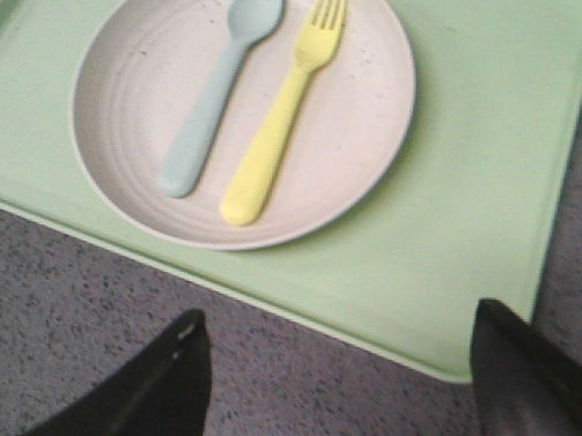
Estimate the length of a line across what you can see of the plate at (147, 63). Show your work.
Real size ≈ 19.4 cm
Edges: (88, 176), (399, 21)
Apparent size = √((399 − 88)² + (176 − 21)²) = 347 px
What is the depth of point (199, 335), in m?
0.10
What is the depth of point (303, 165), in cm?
32.8
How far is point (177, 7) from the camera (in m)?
0.38
